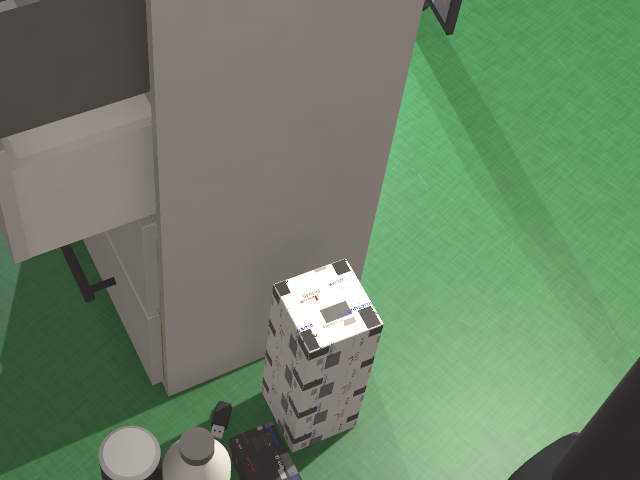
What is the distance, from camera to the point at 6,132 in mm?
754

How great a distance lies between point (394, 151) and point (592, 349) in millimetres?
331

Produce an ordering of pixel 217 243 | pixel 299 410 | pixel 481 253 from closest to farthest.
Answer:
1. pixel 217 243
2. pixel 299 410
3. pixel 481 253

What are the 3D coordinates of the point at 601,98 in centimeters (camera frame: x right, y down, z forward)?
(35.7, -17.9, 144.0)

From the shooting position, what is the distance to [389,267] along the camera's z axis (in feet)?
4.16

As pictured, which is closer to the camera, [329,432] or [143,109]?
[143,109]

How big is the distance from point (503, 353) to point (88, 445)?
1.458 feet

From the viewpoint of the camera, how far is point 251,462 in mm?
1086

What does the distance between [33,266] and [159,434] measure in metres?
0.24

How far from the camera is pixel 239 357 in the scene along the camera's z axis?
3.817 ft

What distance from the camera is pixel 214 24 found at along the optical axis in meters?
0.74

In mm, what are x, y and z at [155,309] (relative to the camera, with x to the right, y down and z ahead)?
(-151, 64, 1045)

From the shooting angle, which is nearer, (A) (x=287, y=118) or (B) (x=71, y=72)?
(B) (x=71, y=72)

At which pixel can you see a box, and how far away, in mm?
(319, 353), 970 mm

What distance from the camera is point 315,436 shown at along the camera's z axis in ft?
3.70

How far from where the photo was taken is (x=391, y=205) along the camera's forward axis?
1.32 m

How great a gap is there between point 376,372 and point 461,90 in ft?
1.37

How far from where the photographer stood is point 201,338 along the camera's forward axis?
1090 mm
